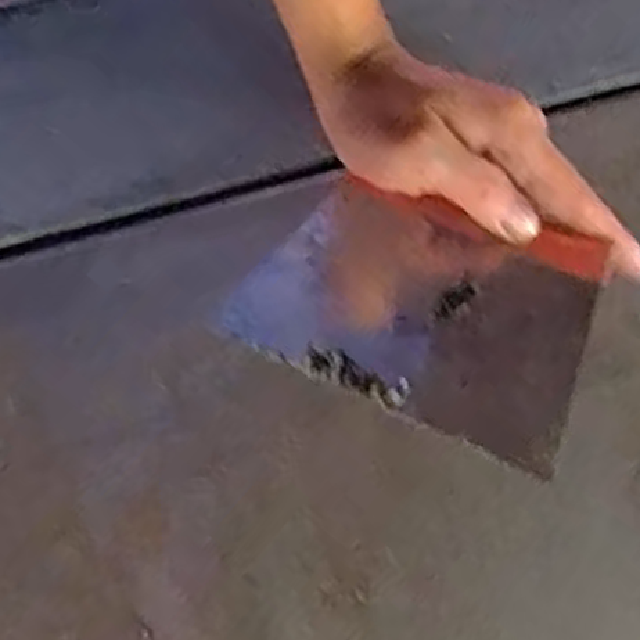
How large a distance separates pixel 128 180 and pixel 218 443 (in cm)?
13.3

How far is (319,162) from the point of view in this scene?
1.487ft

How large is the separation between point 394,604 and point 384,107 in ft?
0.655

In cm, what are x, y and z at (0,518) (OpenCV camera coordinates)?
(-13.2, 8.3, 42.2)

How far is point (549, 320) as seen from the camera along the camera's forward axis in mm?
363

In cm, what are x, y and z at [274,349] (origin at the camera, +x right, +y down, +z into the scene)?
(-1.7, 1.2, 38.2)

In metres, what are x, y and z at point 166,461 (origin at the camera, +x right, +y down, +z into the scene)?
(-0.064, 0.060, 0.419)

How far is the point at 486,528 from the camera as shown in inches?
15.43

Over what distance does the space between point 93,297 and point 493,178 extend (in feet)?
0.626

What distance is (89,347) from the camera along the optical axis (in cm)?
43.9

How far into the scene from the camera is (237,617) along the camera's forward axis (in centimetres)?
39.5

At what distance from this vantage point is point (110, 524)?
16.24 inches

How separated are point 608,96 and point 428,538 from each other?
0.728 ft

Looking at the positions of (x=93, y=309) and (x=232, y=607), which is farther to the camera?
(x=93, y=309)

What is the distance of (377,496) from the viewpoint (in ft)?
1.317

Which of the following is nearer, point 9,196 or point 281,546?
point 281,546

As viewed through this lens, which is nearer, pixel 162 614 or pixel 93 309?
pixel 162 614

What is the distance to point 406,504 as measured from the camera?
1.309 ft

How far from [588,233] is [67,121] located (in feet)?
0.815

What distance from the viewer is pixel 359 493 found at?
1.322ft
